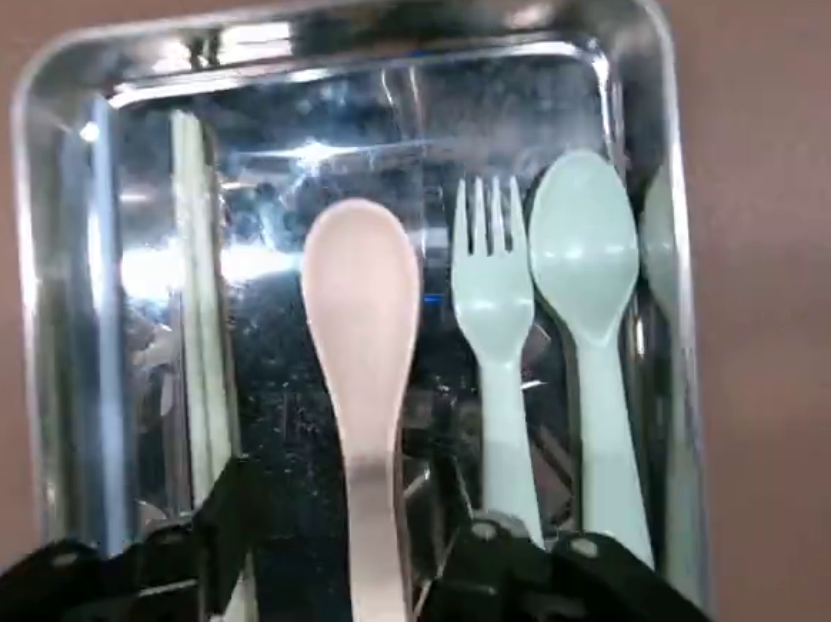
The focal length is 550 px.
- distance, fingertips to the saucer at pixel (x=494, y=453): no saucer in this image
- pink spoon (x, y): (x=361, y=308)
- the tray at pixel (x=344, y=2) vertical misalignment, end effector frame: up 13.7 cm
